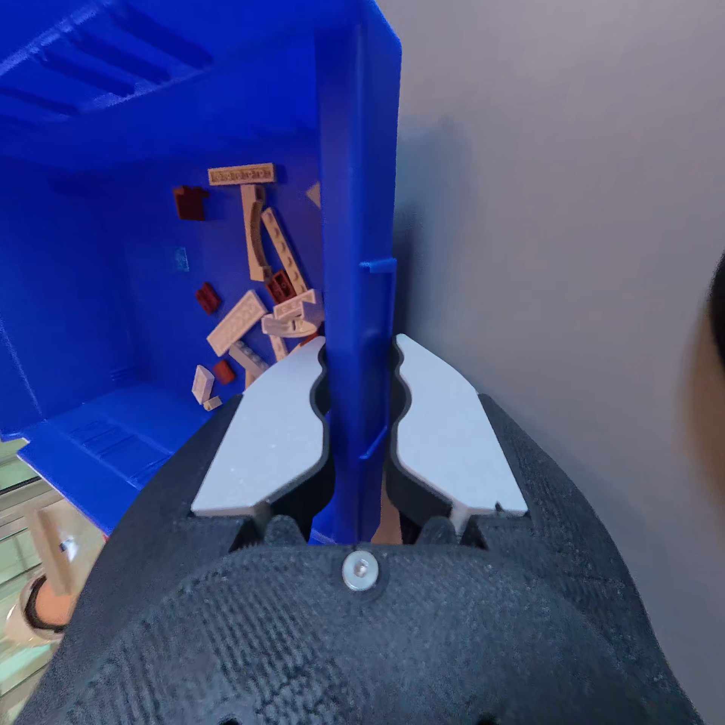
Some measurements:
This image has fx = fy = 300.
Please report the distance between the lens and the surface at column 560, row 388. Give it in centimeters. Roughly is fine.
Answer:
approx. 11 cm
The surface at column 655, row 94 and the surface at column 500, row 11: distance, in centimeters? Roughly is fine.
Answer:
approx. 5 cm
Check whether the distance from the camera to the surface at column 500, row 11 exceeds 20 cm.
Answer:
no
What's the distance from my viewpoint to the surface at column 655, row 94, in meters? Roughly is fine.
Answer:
approx. 0.08 m
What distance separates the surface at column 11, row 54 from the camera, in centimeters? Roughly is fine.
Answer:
approx. 10 cm
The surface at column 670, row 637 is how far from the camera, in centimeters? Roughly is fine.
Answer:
approx. 11 cm
